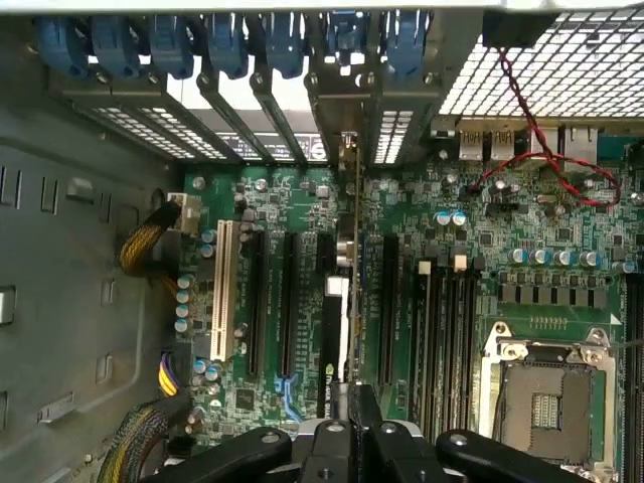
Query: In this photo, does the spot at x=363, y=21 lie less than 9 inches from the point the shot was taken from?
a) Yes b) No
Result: a
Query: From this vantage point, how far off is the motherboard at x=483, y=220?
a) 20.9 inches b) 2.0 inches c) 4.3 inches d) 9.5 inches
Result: d
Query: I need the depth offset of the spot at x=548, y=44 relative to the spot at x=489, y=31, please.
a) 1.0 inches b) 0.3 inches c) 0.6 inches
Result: a
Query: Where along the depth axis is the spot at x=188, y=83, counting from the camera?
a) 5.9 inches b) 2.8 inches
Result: a
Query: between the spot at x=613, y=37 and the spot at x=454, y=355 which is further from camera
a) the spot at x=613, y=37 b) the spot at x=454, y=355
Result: b
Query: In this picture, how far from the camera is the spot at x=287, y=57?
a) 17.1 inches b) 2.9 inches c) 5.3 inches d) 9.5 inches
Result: c
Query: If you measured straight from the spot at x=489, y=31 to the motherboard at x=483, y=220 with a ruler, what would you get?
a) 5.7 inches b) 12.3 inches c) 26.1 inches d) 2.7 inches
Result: a
